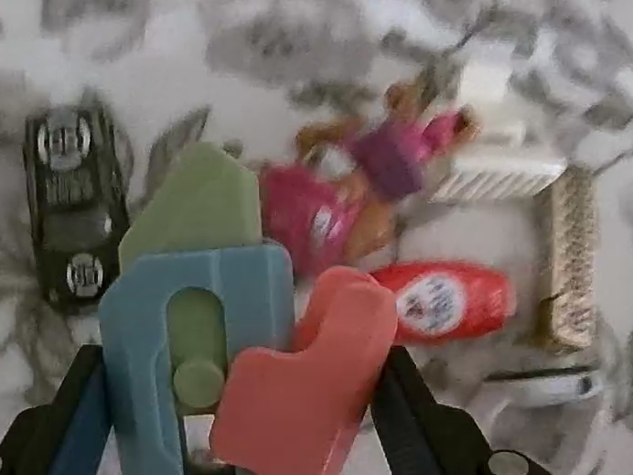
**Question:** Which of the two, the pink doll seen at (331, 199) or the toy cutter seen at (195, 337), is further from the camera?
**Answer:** The pink doll.

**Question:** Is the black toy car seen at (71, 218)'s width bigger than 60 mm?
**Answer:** No.

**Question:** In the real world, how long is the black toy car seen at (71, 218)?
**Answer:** ~66 mm.

